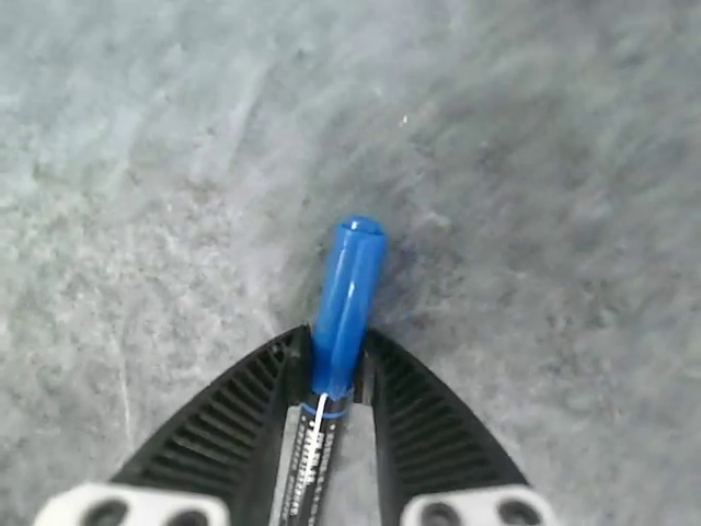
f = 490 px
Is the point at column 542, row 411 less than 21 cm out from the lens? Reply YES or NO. YES
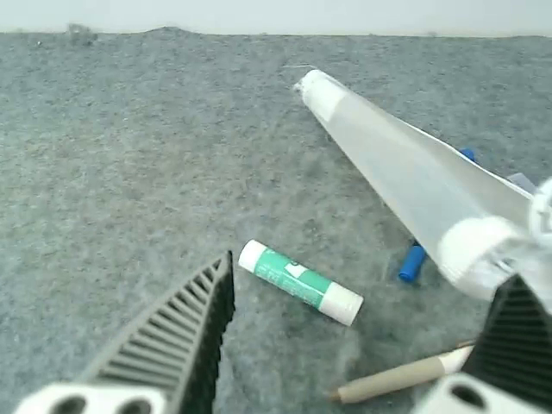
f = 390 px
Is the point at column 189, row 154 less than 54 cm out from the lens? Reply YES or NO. YES
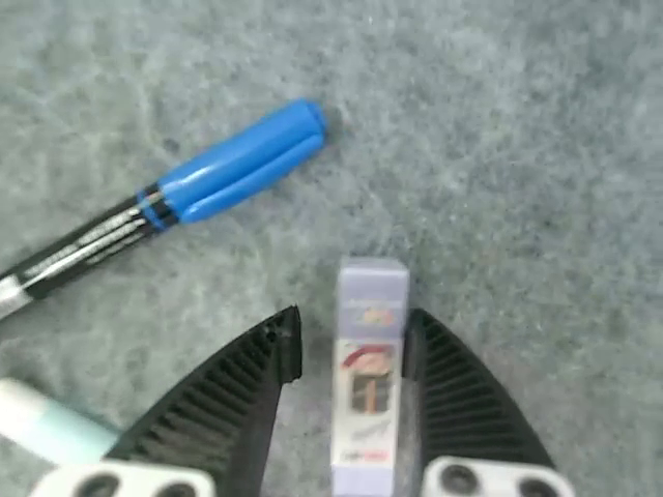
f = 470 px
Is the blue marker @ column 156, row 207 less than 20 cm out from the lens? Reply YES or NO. YES
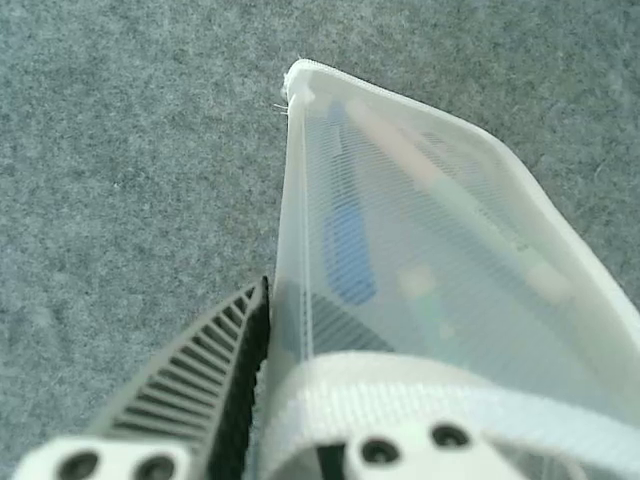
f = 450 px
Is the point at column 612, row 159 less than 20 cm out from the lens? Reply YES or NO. NO
